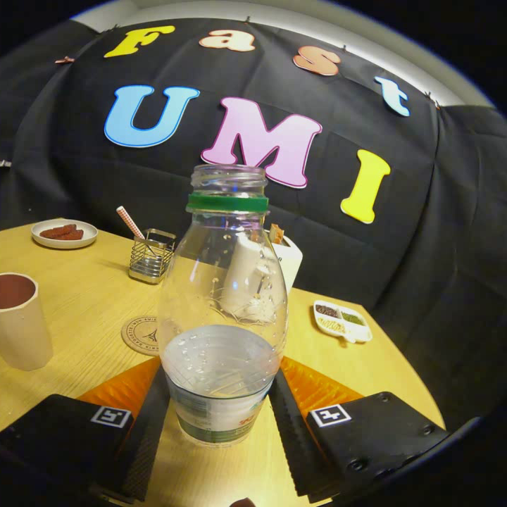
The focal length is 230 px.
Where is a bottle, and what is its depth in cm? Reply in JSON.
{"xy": [223, 296], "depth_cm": 8.9}
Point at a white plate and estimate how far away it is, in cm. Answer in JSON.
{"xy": [57, 243], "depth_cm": 49.4}
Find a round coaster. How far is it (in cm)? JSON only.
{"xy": [139, 332], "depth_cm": 26.6}
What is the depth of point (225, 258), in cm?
9.0
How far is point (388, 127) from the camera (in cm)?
54.5
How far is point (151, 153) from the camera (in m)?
0.632
